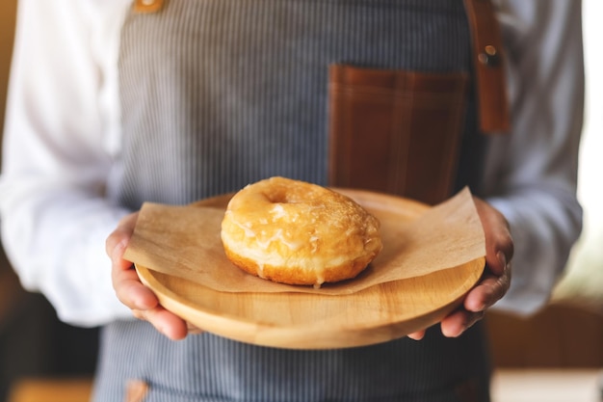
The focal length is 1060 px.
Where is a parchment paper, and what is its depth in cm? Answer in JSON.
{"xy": [396, 260], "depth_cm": 67.5}
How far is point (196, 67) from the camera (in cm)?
80.5
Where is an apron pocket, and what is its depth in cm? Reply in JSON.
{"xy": [396, 130], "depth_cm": 81.5}
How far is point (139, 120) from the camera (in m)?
0.819
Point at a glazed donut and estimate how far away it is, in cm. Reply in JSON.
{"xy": [298, 232], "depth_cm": 64.9}
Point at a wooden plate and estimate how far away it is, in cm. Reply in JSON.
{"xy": [321, 308], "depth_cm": 60.5}
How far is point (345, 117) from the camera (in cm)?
81.1
